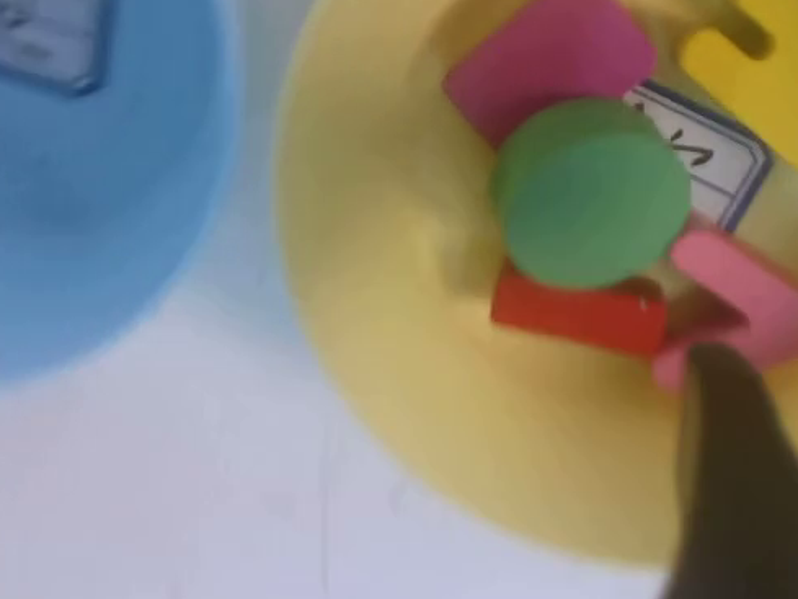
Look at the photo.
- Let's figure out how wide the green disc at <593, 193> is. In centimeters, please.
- 3 cm
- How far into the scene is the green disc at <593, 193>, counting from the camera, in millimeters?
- 163 mm
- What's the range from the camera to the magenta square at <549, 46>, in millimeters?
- 167 mm
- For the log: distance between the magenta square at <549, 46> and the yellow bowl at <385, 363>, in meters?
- 0.06 m
